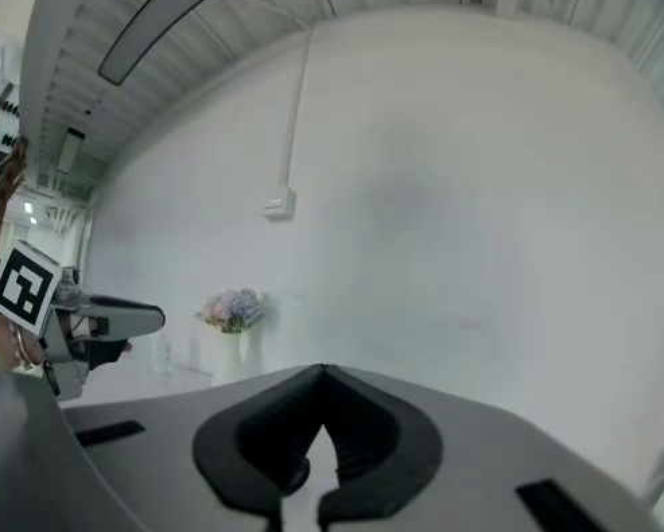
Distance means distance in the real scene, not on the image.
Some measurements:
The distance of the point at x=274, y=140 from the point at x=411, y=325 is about 0.747 m.
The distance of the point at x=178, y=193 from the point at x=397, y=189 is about 0.984 m.
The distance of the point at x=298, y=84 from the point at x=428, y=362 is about 1.084 m.
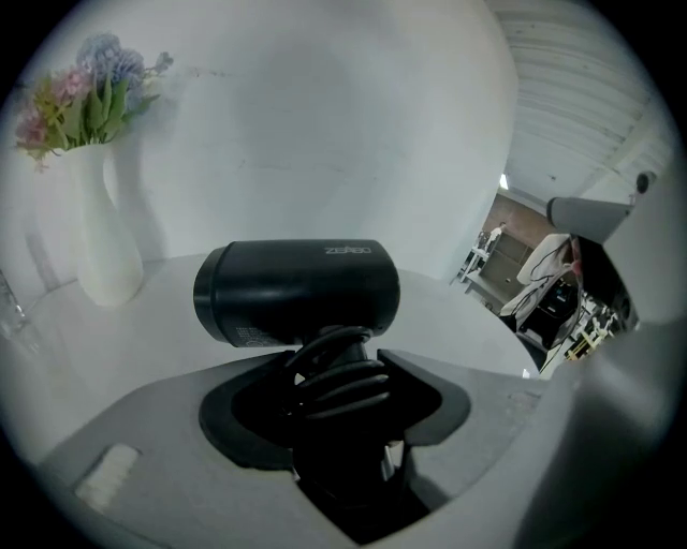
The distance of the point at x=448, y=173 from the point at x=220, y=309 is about 0.786 m.
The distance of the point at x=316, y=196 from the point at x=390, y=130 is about 0.253 m.
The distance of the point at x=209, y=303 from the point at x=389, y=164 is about 0.459 m.
